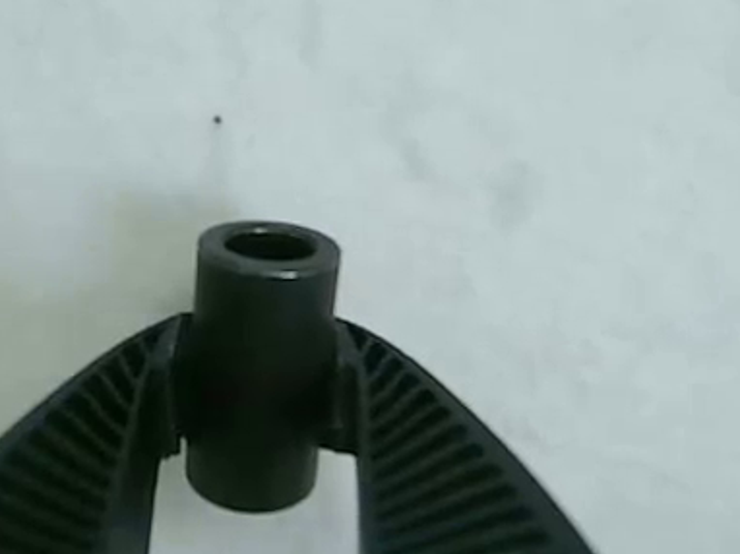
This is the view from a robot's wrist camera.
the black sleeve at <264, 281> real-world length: 4 cm
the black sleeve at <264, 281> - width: 2 cm
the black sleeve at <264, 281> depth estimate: 11 cm
